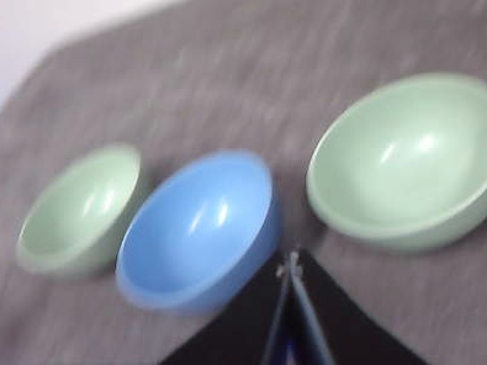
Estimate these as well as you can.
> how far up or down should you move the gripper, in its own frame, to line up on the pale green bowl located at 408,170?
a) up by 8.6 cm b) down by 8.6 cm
b
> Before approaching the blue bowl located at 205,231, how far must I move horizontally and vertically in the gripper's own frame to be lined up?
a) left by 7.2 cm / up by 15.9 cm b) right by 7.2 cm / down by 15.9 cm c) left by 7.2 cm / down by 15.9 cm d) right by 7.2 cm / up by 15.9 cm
c
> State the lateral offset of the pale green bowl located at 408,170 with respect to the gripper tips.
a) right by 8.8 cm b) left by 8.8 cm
a
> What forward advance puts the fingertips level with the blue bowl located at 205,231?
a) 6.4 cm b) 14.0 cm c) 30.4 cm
c
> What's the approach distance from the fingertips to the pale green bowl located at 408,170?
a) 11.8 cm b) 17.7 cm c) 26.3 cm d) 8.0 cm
c
